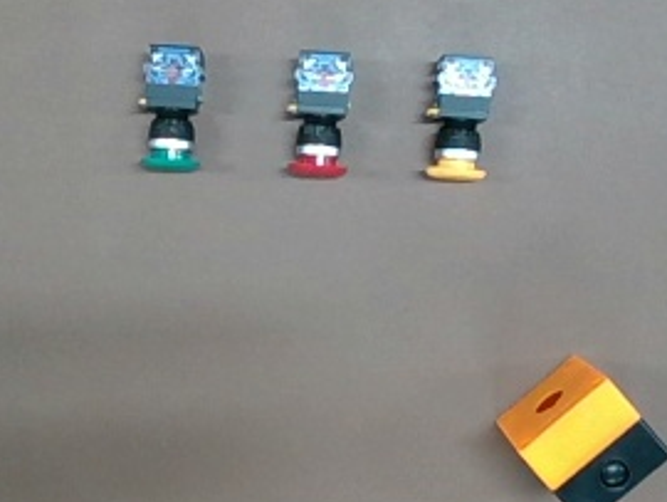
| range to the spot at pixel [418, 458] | 25.9 inches |
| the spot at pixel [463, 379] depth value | 25.7 inches |
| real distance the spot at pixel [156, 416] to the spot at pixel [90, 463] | 2.3 inches |
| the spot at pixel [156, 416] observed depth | 25.6 inches |
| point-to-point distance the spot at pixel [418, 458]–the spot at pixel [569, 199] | 8.0 inches |
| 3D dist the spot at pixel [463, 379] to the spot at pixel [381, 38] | 9.2 inches |
